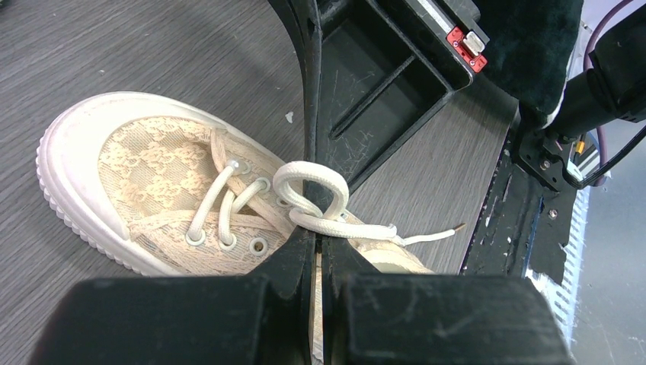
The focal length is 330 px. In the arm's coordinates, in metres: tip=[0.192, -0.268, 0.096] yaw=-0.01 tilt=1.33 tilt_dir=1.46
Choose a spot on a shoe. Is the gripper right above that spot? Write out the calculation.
Shoe: pixel (155, 176)
Going straight down, the gripper lands at: (317, 223)
Gap right in the picture ~ -0.075 m
Gap up in the picture ~ 0.028 m
Picture right, in the arm's axes = (cos(yaw), sin(yaw)) = (cos(-0.01), sin(-0.01)) = (1.000, -0.010)
Picture up, in the arm's axes = (-sin(yaw), cos(yaw)) = (0.010, 1.000)
Move = gap right * picture right + gap up * picture up = -0.075 * (1.000, -0.010) + 0.028 * (0.010, 1.000) = (-0.075, 0.029) m
Goal = tip + move = (0.192, -0.268) + (-0.075, 0.029) = (0.117, -0.239) m
Distance to move = sqrt((-0.075)**2 + 0.029**2) = 0.080 m
Lined up (within 0.02 m)? 0.080 >= 0.02, so no
